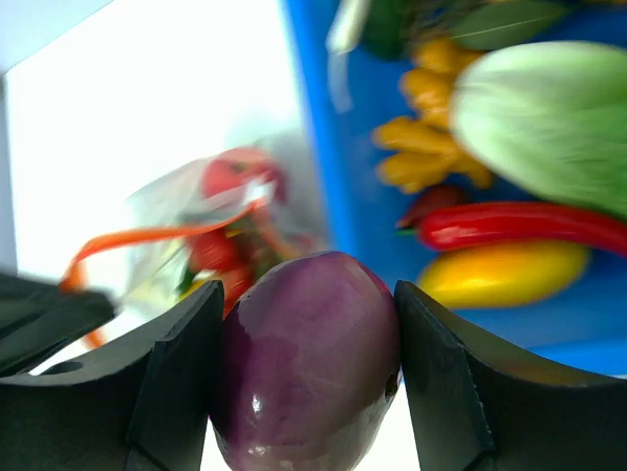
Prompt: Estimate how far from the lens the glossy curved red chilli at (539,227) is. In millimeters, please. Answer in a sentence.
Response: The picture puts the glossy curved red chilli at (539,227) at a depth of 258 mm.

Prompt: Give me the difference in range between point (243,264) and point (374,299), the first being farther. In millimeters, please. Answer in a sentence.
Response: The additional distance from the camera to point (243,264), beyond point (374,299), is 193 mm.

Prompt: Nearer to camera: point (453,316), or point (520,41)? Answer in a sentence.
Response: Of point (520,41) and point (453,316), the one nearer the lens is point (453,316).

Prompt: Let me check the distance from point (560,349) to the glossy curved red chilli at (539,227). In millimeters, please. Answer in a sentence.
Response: A straight line from point (560,349) to the glossy curved red chilli at (539,227) would be 79 mm long.

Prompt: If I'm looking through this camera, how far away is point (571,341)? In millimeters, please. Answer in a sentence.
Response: Point (571,341) has a depth from the camera of 223 mm.

